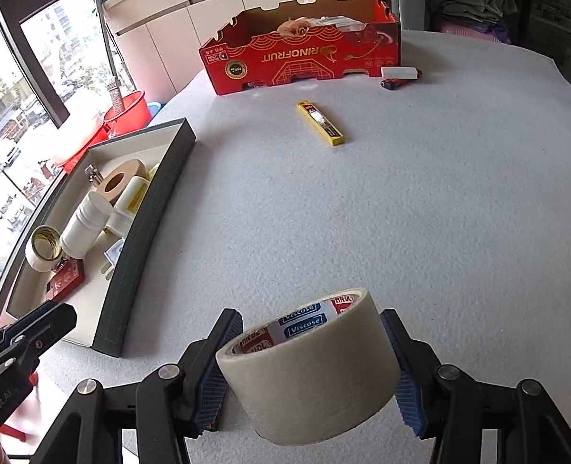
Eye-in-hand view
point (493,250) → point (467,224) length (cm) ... 3
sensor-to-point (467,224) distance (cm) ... 21
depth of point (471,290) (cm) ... 18
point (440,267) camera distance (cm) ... 20
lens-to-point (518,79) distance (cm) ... 32
